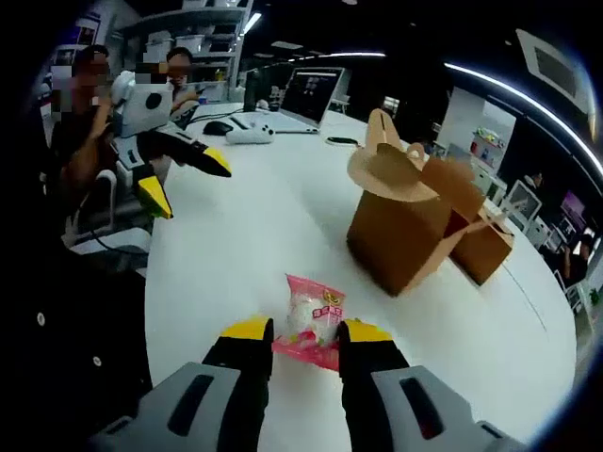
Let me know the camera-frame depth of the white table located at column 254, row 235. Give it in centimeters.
approximately 21.7 cm
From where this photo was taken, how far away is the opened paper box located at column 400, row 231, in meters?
approximately 0.161 m
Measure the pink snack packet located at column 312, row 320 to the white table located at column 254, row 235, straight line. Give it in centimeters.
approximately 13.8 cm
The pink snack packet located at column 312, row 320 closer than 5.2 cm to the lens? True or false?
false
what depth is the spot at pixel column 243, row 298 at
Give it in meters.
approximately 0.157 m
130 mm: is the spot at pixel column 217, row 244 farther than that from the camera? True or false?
true
